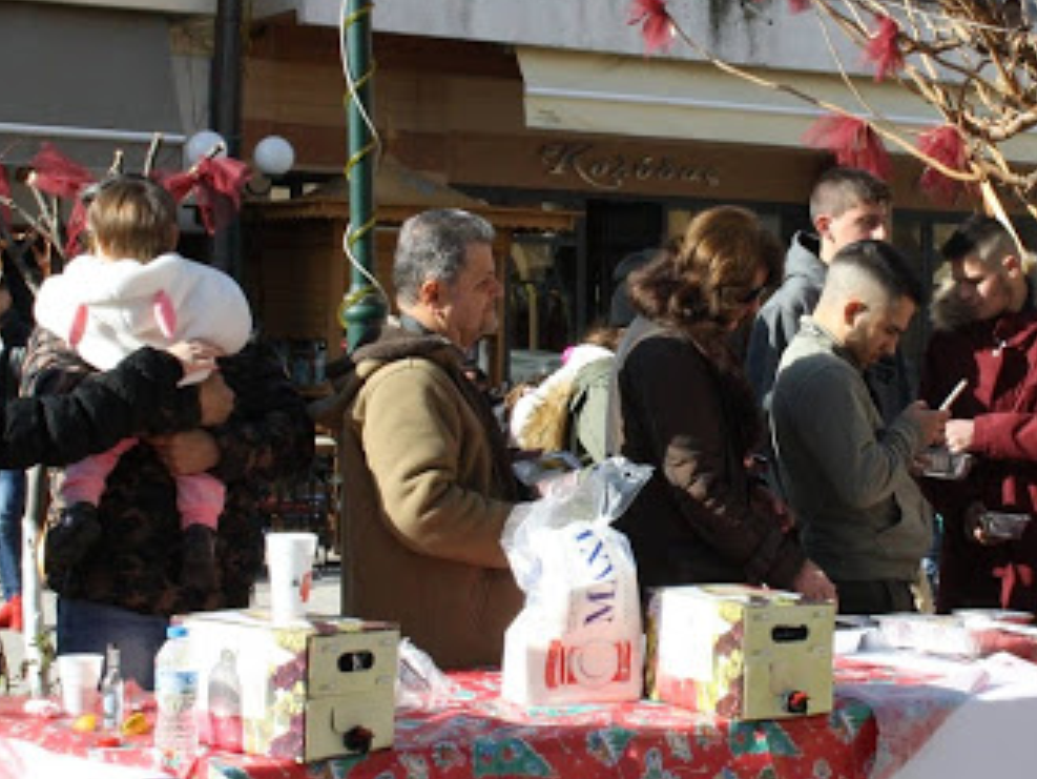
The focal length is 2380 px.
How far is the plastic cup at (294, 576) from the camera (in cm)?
406.6
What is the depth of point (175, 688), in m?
3.86
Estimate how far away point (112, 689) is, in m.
4.10
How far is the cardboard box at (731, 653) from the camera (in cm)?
428.1
